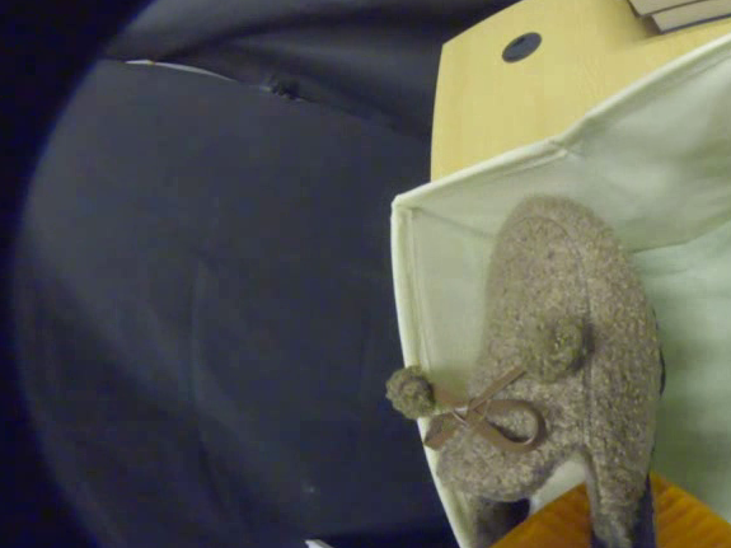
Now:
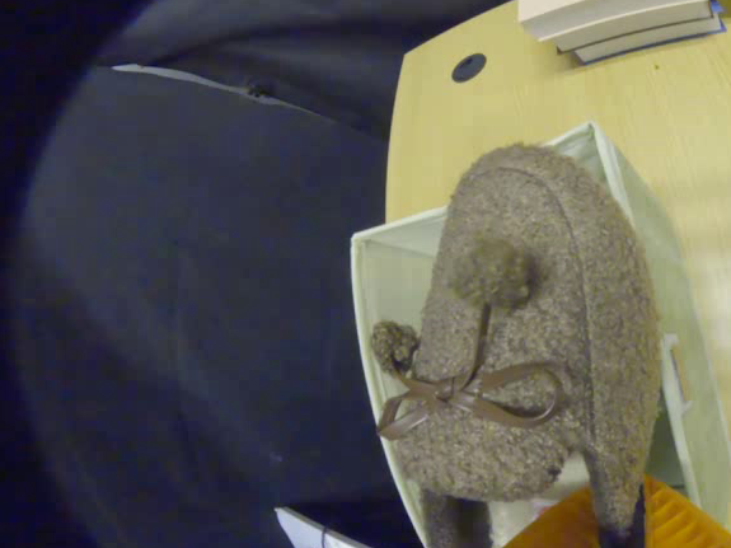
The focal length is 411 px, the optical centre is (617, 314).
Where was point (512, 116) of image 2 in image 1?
[581, 91]
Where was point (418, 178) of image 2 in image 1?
[469, 161]
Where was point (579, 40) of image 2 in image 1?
[662, 1]
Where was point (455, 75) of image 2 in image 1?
[506, 56]
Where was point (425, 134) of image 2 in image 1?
[475, 116]
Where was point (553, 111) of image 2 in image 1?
[635, 80]
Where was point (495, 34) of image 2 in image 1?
[549, 13]
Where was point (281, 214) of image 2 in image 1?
[307, 220]
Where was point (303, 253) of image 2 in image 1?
[332, 264]
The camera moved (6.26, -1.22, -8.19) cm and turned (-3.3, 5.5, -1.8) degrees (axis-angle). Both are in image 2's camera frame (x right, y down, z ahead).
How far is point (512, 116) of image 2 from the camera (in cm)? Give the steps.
In image 1: (581, 91)
Lens distortion: too large to triangulate
Depth by eye ≈ 39.4 cm
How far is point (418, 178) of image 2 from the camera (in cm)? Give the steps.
In image 1: (469, 161)
Lens distortion: too large to triangulate
Depth by eye ≈ 42.8 cm
